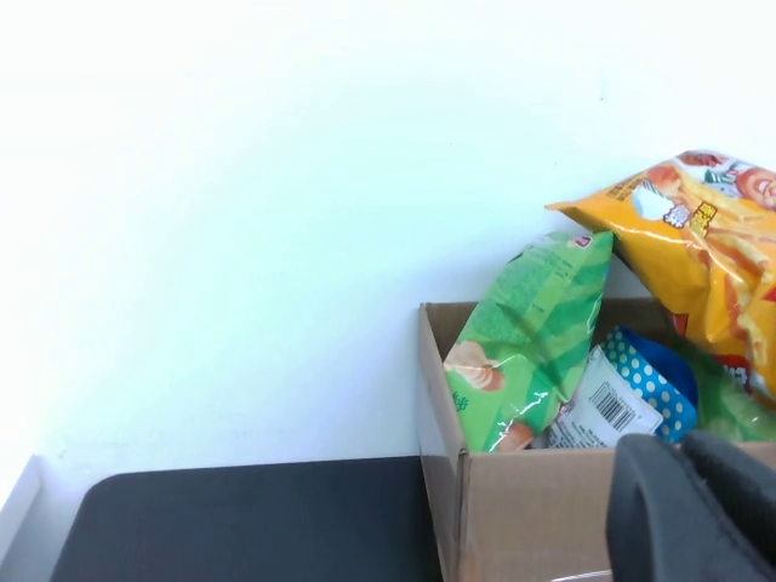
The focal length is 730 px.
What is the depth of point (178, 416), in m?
0.622
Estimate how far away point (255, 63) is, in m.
0.500
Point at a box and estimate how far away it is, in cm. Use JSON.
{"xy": [518, 515], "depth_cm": 43.1}
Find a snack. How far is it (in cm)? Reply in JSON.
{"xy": [518, 354], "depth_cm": 49.1}
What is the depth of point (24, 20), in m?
0.478
